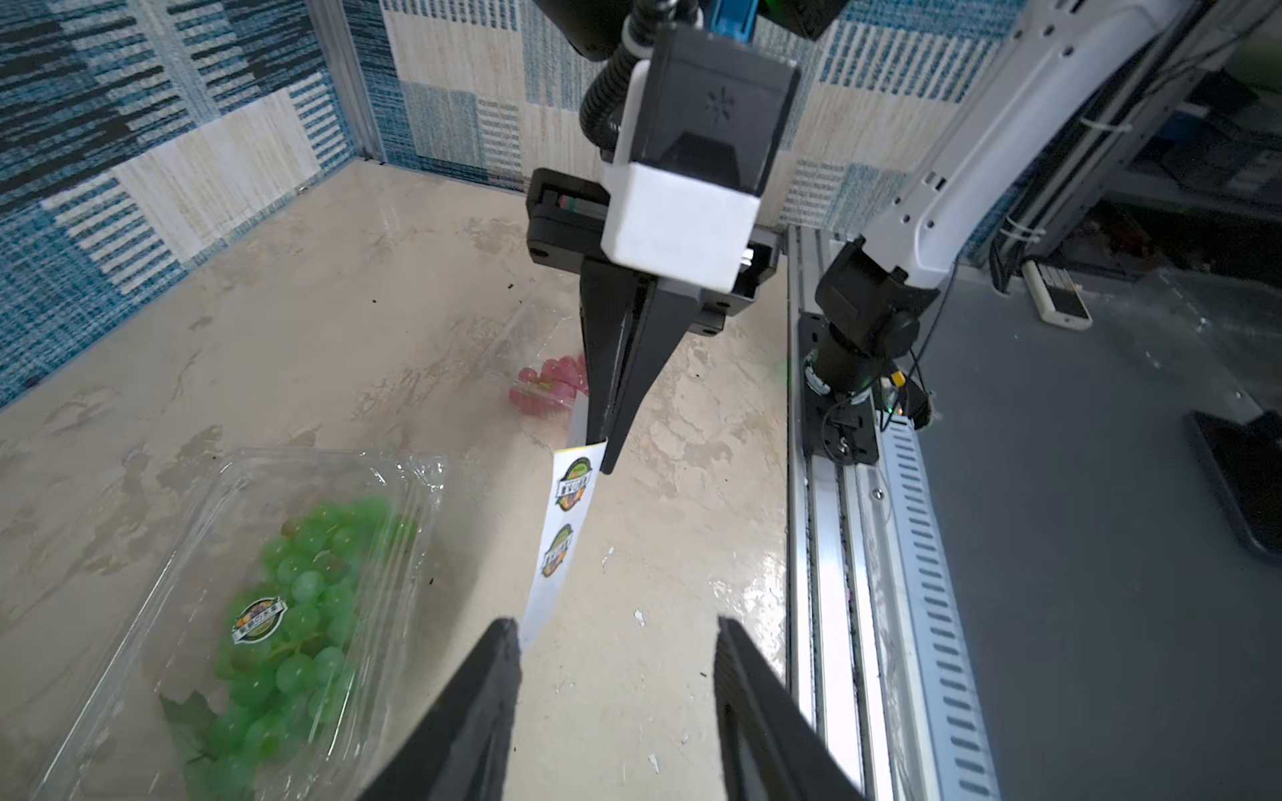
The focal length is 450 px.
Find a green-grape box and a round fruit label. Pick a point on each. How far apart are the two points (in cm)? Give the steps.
Green-grape box: at (242, 696), depth ≈ 25.0 cm
Round fruit label: at (260, 619), depth ≈ 26.6 cm
Difference in the image plane ≈ 3.3 cm
Depth difference = 26.6 - 25.0 = 1.6 cm
Total distance = √(difference in the image plane² + depth difference²) = √(3.3² + 1.6²) = 3.7 cm
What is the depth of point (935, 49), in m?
0.53
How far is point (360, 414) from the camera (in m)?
0.43
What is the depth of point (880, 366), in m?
0.43
